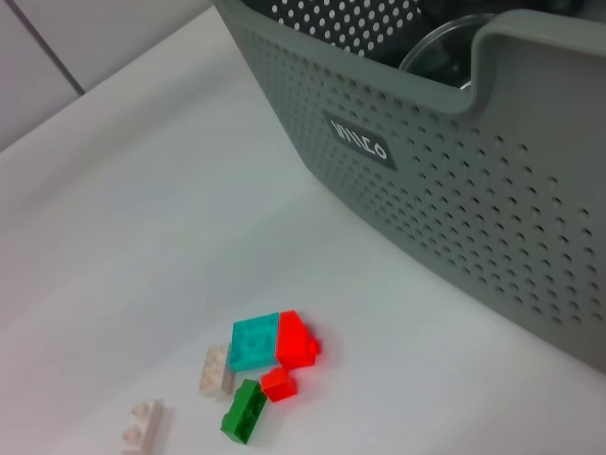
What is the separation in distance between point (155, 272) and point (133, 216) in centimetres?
8.4

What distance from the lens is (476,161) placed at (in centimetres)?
22.8

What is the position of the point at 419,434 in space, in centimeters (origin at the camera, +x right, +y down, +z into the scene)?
(5.6, 9.9, 29.8)

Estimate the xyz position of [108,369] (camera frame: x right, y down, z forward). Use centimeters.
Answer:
(-13.0, 9.5, 41.7)

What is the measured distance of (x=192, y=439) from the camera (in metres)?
0.351

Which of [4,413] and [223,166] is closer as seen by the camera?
[4,413]

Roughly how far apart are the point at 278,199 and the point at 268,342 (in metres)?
0.133

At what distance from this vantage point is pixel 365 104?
0.883ft

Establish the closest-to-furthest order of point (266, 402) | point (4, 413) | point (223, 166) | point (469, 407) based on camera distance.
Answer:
point (469, 407) → point (266, 402) → point (4, 413) → point (223, 166)

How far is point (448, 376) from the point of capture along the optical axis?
1.020 feet

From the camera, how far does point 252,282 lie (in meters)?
0.415

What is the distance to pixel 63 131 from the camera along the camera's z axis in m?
0.700

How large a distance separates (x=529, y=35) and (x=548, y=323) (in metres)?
0.160

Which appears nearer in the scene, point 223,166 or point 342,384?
point 342,384

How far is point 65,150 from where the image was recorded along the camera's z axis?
0.665 metres

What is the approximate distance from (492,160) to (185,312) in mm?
264

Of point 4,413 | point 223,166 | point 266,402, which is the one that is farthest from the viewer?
point 223,166

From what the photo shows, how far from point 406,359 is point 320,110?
139mm

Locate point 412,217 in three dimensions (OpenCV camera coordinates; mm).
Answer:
(56, -5, 315)

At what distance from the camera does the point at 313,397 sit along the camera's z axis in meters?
0.336

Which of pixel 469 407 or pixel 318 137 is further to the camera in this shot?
pixel 318 137

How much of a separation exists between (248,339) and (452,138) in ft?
0.629

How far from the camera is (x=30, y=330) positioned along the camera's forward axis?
0.481 meters
